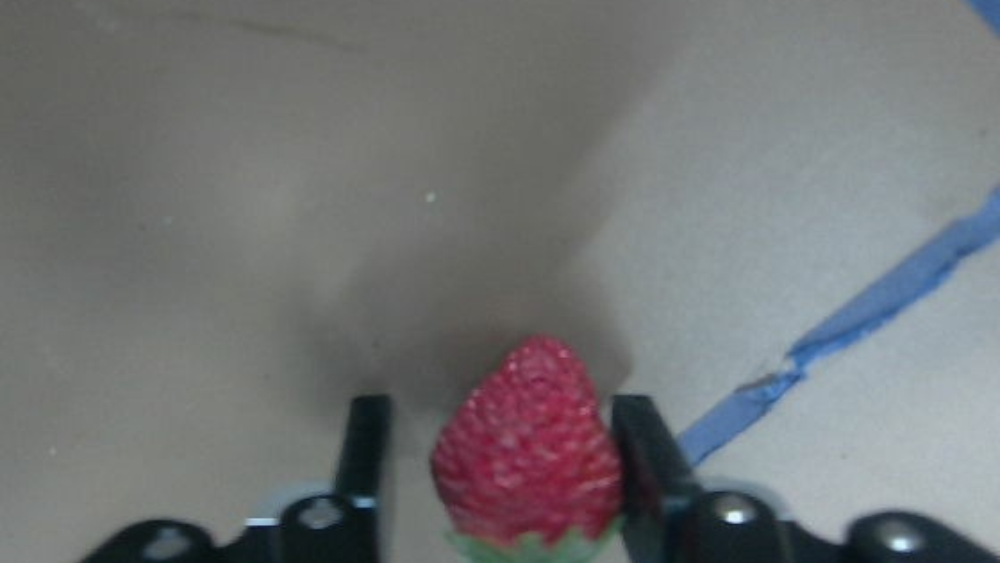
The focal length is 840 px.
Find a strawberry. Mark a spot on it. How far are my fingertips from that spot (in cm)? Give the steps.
Where the fingertips would meet: pixel (503, 445), depth ≈ 15.9 cm
Strawberry: pixel (525, 460), depth ≈ 12.9 cm
Forward = object depth - fingertip depth = 12.9 - 15.9 = -3.0 cm
Right of the fingertips ≈ 0.1 cm
Down from the fingertips ≈ -0.5 cm
Distance = √(forward² + right² + down²) = √((-3.0)² + 0.1² + (-0.5)²) = 3.0 cm
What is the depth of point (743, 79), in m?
0.12
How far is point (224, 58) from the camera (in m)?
0.11
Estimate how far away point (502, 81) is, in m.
0.12
